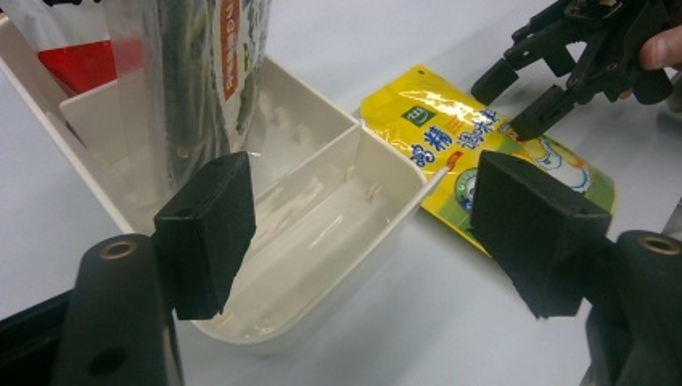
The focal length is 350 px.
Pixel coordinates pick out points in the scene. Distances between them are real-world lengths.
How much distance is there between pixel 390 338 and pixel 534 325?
0.305ft

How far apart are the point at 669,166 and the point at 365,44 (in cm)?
30.1

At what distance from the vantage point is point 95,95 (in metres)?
0.209

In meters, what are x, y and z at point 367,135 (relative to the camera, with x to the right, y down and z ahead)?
(0.017, -0.036, 0.220)

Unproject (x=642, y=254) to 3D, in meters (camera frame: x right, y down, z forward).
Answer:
(0.058, 0.012, 0.066)

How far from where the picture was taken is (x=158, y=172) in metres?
0.133

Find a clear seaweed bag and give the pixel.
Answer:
(193, 73)

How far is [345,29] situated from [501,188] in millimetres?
338

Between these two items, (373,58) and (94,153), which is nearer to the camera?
(94,153)

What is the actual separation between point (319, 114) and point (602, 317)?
20.4 cm

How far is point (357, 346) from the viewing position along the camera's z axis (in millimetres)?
197

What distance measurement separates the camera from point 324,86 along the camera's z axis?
32.2 cm

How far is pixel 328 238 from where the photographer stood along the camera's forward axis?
0.230 meters

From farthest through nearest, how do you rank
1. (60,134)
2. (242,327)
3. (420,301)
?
(420,301), (242,327), (60,134)

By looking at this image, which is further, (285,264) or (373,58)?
(373,58)

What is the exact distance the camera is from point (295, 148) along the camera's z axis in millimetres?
272

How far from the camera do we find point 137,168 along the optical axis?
0.249 metres

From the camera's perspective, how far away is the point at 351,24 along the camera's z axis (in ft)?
1.266
